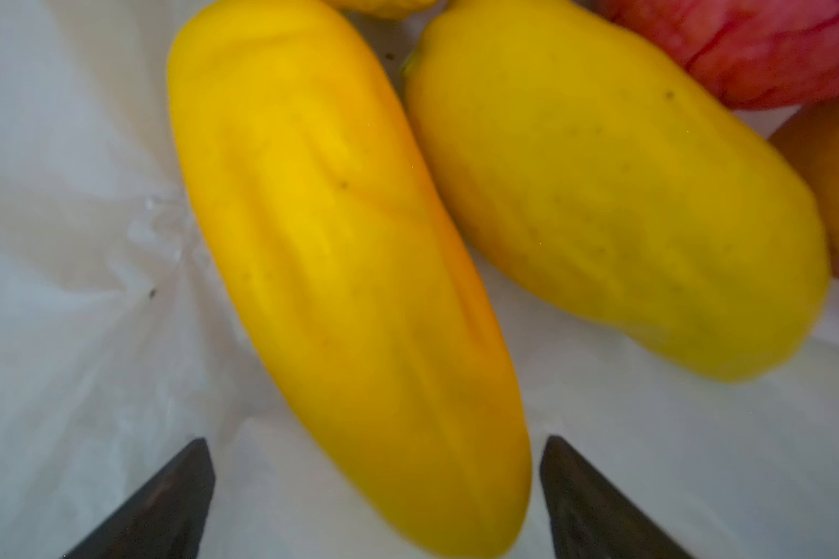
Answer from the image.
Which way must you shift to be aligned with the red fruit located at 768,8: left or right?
Right, no doubt.
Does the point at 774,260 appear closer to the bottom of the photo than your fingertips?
No.
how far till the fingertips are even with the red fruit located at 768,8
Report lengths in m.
Around 0.021 meters to go.
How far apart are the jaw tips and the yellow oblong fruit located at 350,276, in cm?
Around 5.6 centimeters, I'd say.
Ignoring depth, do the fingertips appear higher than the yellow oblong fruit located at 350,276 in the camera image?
No.
